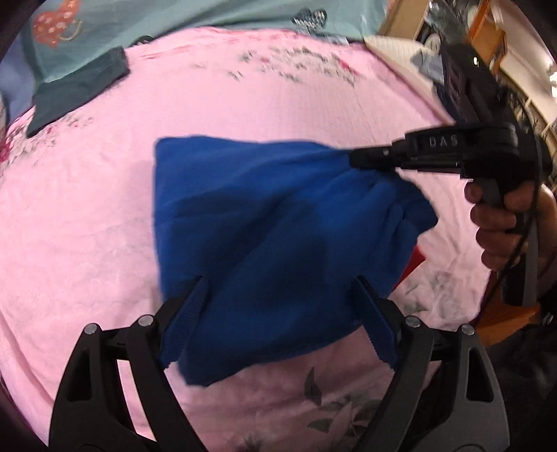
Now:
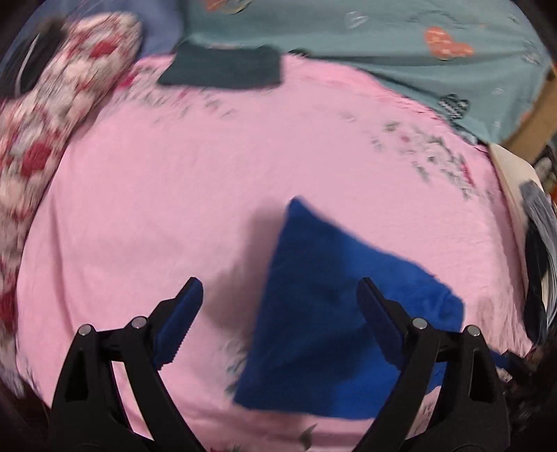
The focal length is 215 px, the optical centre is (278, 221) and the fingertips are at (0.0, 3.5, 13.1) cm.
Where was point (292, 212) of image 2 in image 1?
[158, 153]
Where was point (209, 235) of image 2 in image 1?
[97, 226]
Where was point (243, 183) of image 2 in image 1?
[113, 166]
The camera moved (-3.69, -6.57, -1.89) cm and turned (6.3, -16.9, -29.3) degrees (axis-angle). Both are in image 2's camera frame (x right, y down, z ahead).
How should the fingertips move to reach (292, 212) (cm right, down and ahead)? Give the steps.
Match in image 1: (158, 153)
Lens distortion: too large to triangulate
Depth ≈ 21.8 cm
Right of the camera = (x − centre x) × depth / focal length = (292 − 278) × 21.8 / 215 = 1.4 cm
Down from the camera = (y − centre y) × depth / focal length = (212 − 221) × 21.8 / 215 = -0.9 cm
Offset = (right, down, depth) − fingertips = (1.4, -0.9, 21.8) − (0.0, 3.5, 13.1) = (1.4, -4.4, 8.7) cm
Would the fingertips close on that exact spot? no
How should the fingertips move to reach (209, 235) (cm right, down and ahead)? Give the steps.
Match in image 1: (97, 226)
Lens distortion: too large to triangulate
Depth ≈ 22.1 cm
Right of the camera ≈ -7.4 cm
Down from the camera ≈ 1.5 cm
Offset = (right, down, depth) − fingertips = (-7.4, 1.5, 22.1) − (0.0, 3.5, 13.1) = (-7.4, -2.0, 9.0) cm
Would the fingertips close on that exact spot? no
